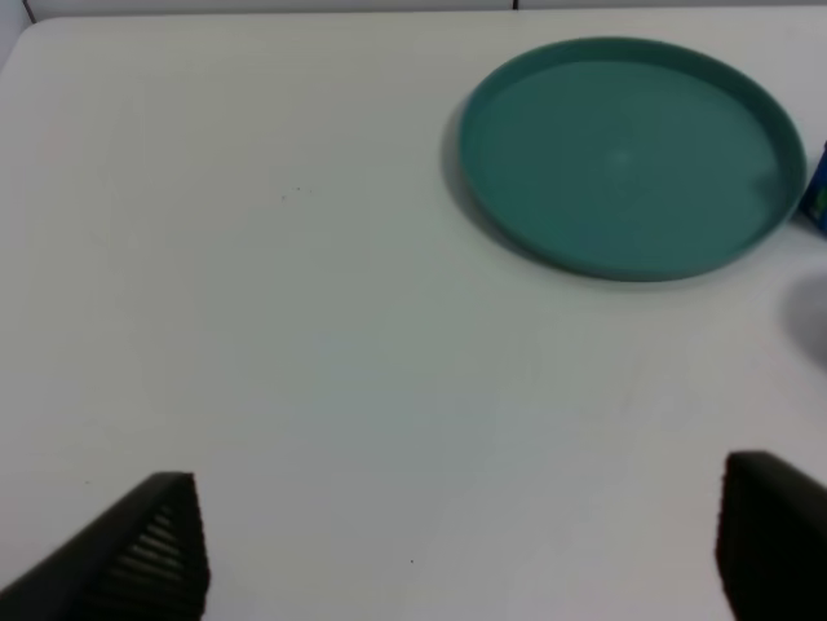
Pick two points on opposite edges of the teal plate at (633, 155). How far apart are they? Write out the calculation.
Actual size: about 20.3 cm
Edges: (458, 159), (805, 159)
Size in pixels = 805 - 458 = 347 px
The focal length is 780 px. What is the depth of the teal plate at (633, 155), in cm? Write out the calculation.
Distance from the camera = focal length * actual size / size in pixels = 780 * 20.3 / 347 = 45.6 cm
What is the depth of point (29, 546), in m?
0.33
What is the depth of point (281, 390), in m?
0.38
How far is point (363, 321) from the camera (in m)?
0.41
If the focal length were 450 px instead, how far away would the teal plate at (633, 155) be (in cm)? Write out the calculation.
Distance from the camera = focal length * actual size / size in pixels = 450 * 20.3 / 347 = 26.3 cm
